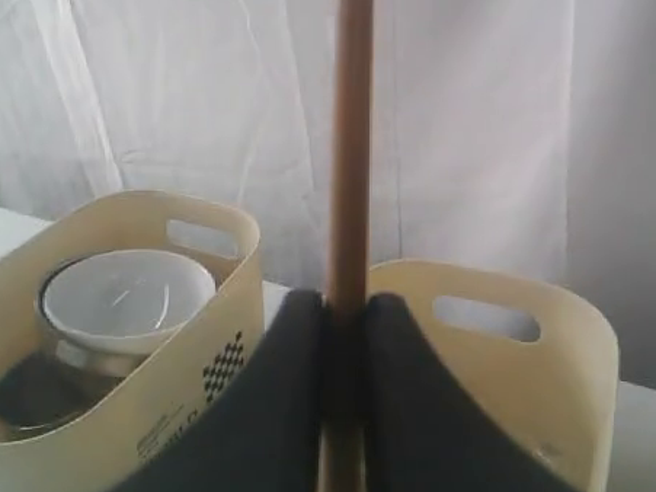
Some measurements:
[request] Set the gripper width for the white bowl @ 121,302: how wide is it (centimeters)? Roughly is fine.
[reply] I'd say 11 cm.
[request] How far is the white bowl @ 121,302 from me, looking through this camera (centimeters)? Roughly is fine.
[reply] I'd say 54 cm.
